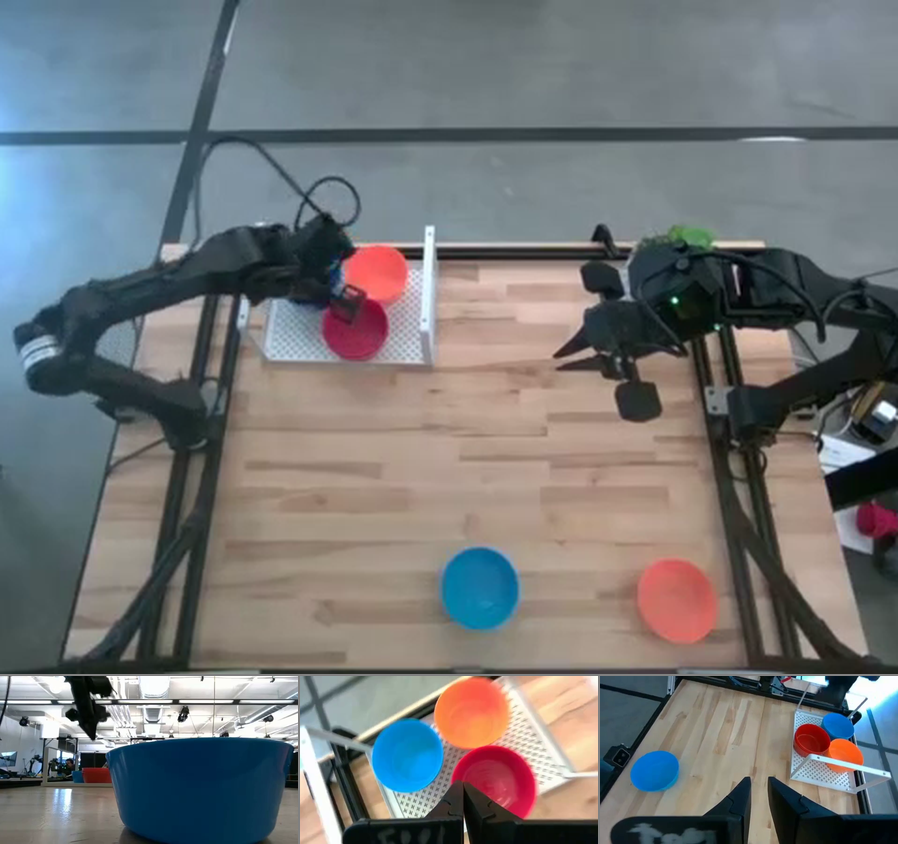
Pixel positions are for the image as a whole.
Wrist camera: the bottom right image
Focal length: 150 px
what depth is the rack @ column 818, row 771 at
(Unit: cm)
I'd estimate 51 cm.
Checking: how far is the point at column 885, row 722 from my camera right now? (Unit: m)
It's about 1.99 m away.
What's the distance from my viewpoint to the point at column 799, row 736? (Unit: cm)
About 56 cm.
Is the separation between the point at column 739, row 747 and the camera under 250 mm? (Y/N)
N.
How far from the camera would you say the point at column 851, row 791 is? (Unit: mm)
Estimated at 486 mm.
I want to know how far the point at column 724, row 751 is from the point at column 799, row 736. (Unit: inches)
I get 11 in.
